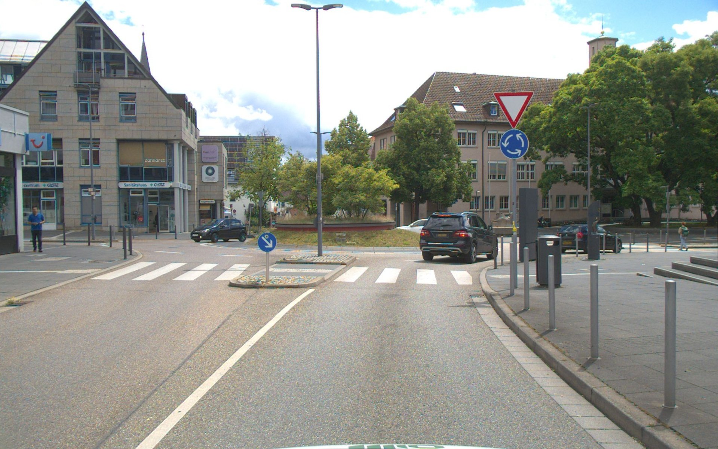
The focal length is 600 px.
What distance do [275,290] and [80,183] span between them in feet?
128

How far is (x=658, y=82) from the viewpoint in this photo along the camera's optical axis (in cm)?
5108

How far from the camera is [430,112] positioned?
5749cm

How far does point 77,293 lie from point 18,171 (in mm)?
12700

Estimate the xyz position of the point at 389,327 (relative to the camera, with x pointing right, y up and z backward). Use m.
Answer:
(0.35, -1.45, -8.60)

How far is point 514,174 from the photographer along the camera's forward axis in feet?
228

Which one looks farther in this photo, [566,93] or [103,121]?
[566,93]

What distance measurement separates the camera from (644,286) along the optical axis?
1211 cm

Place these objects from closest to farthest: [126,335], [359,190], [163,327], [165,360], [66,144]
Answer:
[165,360], [126,335], [163,327], [359,190], [66,144]

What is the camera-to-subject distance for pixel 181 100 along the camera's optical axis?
49416 mm

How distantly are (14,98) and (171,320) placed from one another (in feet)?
143

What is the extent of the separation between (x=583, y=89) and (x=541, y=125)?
5470 millimetres

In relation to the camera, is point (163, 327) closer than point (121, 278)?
Yes

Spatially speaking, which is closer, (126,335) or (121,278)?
(126,335)

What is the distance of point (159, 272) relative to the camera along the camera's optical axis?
16.5 metres

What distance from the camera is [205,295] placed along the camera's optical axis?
11884mm

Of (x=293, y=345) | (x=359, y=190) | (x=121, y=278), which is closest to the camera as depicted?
(x=293, y=345)

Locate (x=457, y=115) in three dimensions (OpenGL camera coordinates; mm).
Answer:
(10414, 11387, -68119)

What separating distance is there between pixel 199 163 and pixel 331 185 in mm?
28591

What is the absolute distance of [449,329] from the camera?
8.65 metres

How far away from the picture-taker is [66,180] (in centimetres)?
4563

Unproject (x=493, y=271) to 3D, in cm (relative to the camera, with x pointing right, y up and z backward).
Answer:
(379, -142, -1781)

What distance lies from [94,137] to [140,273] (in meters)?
33.7
